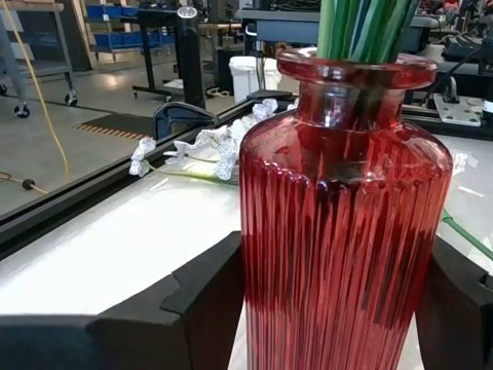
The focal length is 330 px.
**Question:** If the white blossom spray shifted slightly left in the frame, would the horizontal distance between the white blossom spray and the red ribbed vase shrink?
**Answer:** no

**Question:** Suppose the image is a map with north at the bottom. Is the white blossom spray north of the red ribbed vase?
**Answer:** no

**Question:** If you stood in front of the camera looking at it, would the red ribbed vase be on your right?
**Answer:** no

